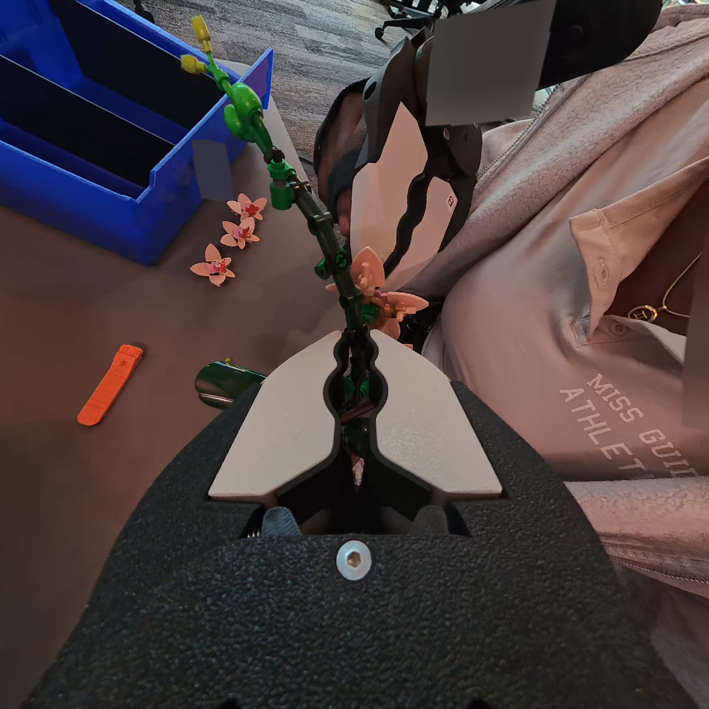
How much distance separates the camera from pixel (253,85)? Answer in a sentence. The scene depth at pixel (253,85) is 33.1cm.
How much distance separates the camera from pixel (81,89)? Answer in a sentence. The scene depth at pixel (81,89) is 34.7cm.
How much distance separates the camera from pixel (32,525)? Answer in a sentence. The scene depth at pixel (32,525) is 21.5cm.
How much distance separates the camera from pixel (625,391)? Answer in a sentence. The scene depth at pixel (625,391) is 22.5cm.
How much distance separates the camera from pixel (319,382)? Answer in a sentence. The scene depth at pixel (319,382) is 9.6cm.
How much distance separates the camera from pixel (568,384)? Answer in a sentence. The scene depth at pixel (568,384) is 24.9cm.
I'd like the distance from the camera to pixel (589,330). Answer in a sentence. The camera sees pixel (589,330) at a depth of 24.6cm.
